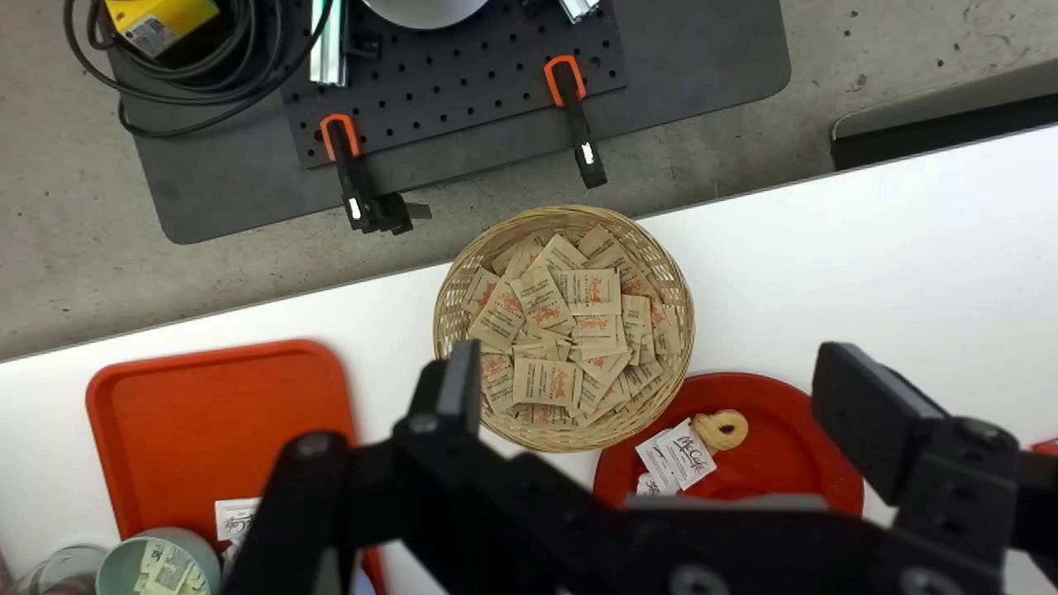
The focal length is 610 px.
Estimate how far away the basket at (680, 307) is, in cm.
54.2
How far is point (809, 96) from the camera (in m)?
1.26
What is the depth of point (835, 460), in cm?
60.8
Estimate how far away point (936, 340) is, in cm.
58.9
